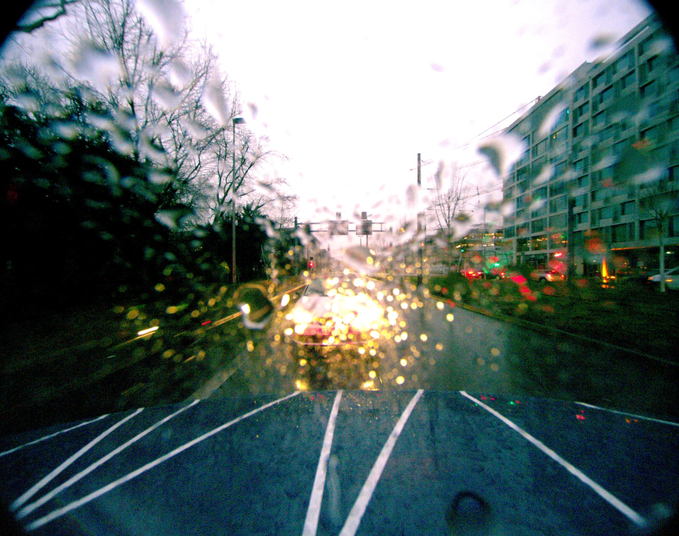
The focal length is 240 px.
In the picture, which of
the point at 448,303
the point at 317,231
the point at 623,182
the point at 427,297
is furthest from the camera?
the point at 623,182

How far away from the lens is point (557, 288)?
1649 cm

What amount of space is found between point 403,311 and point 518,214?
198 feet

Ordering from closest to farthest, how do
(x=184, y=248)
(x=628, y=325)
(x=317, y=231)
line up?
(x=628, y=325) < (x=184, y=248) < (x=317, y=231)

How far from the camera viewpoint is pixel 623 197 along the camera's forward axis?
105 ft

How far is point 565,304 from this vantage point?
9266 mm

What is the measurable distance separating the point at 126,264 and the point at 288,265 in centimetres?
2527

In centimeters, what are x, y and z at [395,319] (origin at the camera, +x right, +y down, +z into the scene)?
(177, 159, 771)

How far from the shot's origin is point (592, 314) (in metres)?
7.34

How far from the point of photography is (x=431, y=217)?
13.0 m

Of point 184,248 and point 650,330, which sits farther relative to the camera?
point 184,248

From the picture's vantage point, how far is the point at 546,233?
46.0 m

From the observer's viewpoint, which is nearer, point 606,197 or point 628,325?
point 628,325

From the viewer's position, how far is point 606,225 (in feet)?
112

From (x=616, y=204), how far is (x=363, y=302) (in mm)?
47278

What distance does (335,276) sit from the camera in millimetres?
20666

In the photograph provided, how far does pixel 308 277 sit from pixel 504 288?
76.0 feet

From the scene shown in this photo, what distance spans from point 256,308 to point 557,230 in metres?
55.8

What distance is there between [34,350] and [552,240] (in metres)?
61.5

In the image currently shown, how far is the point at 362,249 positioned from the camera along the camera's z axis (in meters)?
79.0

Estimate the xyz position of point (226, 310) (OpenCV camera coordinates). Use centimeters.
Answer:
(-454, 157, 943)

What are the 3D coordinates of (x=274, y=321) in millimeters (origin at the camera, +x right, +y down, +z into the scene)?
(-2207, 1685, 7875)

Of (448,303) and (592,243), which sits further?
(592,243)
